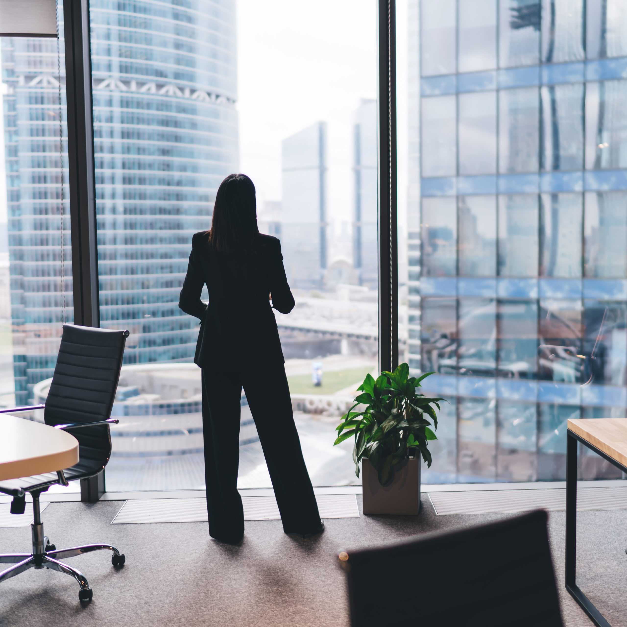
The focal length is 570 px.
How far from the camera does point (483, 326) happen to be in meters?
3.21

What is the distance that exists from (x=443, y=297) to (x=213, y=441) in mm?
1499

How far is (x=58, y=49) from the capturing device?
2941 mm

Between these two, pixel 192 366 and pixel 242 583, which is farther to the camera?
pixel 192 366

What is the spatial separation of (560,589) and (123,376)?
2.31 metres

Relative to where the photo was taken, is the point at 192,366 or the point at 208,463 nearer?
the point at 208,463

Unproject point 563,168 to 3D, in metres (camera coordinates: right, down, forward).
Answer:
(1.37, -0.79, 3.12)

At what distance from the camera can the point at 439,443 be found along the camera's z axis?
3.24 m

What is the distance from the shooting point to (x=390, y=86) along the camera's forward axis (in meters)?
3.03

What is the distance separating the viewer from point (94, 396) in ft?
7.65

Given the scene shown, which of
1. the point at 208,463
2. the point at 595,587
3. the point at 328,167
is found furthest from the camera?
the point at 328,167

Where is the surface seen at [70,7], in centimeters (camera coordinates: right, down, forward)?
(-122, -154, 288)

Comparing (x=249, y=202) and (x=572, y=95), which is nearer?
(x=249, y=202)

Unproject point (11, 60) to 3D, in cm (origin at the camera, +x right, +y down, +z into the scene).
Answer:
(-157, -131, 297)

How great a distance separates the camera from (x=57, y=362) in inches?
98.7

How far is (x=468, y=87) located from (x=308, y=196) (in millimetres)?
1045

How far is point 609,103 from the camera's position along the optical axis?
3090 millimetres

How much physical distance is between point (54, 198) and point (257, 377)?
152 centimetres

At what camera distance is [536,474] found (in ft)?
10.7

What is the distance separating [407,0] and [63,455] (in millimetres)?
2770

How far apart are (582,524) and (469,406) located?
0.81m

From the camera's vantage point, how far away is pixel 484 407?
3234 mm

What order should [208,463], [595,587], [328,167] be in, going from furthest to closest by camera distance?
[328,167]
[208,463]
[595,587]
